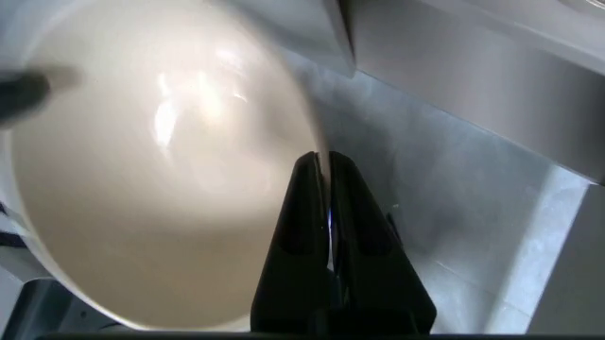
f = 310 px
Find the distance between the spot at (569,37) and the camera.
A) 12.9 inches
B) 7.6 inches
B
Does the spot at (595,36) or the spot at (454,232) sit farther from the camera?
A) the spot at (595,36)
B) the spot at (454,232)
B
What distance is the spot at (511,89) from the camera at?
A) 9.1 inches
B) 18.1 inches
B
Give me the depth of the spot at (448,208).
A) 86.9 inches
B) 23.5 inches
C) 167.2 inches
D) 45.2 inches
B
